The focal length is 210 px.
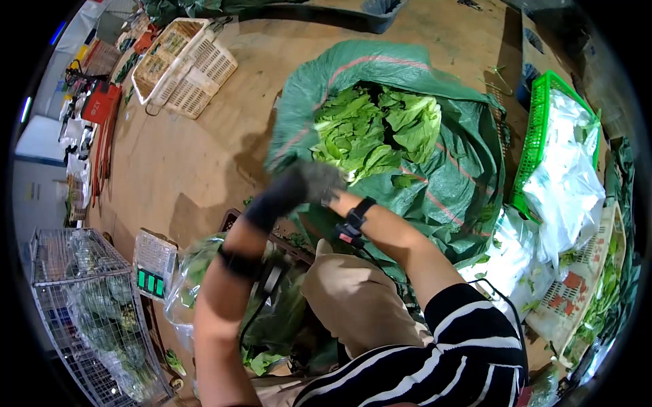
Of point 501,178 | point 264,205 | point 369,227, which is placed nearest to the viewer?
point 264,205

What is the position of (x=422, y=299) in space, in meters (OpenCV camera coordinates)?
(0.135, 0.138, 0.259)

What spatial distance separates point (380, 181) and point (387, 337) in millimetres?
521

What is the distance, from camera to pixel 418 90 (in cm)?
47.5

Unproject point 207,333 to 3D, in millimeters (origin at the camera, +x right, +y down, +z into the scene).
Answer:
(-150, 159, 188)

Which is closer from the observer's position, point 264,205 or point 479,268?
point 264,205

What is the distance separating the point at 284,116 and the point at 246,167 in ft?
1.45

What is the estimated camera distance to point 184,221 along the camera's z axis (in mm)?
869

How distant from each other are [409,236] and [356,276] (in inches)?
4.57

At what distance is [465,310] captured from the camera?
177 millimetres

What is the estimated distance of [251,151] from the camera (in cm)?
79.1

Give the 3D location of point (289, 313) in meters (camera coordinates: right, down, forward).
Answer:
(-0.096, 0.262, 0.448)

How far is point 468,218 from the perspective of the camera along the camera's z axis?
0.63 meters

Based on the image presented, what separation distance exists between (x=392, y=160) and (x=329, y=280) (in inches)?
19.71

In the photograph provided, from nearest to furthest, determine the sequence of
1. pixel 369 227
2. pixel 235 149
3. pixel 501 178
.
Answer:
pixel 369 227
pixel 501 178
pixel 235 149

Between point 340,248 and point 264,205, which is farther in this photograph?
point 340,248

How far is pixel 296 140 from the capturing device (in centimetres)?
42.5

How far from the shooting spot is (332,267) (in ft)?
0.99

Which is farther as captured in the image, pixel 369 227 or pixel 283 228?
pixel 283 228

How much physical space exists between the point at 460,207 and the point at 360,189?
0.37 meters

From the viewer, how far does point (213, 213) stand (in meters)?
0.82

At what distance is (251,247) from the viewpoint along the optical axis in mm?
244

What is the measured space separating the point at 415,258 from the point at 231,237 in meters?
0.28
